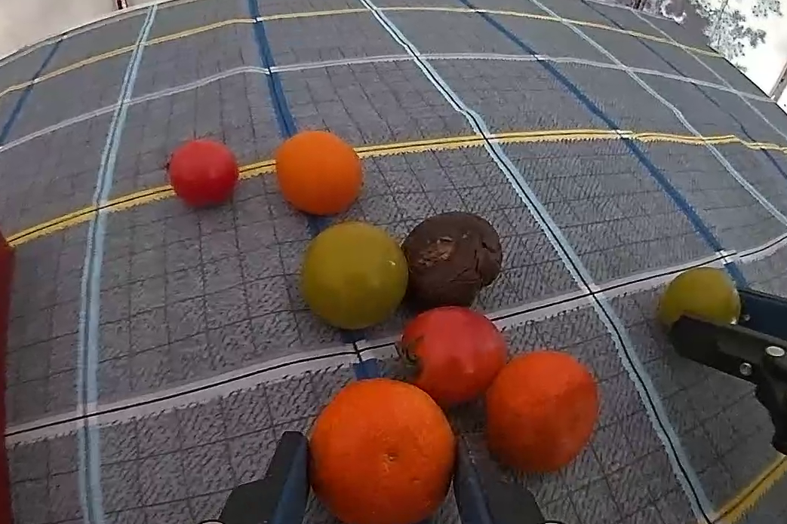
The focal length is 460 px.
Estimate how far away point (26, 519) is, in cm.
11.7
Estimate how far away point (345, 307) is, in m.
0.149
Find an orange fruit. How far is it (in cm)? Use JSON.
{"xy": [383, 439], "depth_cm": 11.1}
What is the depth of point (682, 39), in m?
0.453
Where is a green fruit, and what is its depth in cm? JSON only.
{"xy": [354, 268], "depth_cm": 14.6}
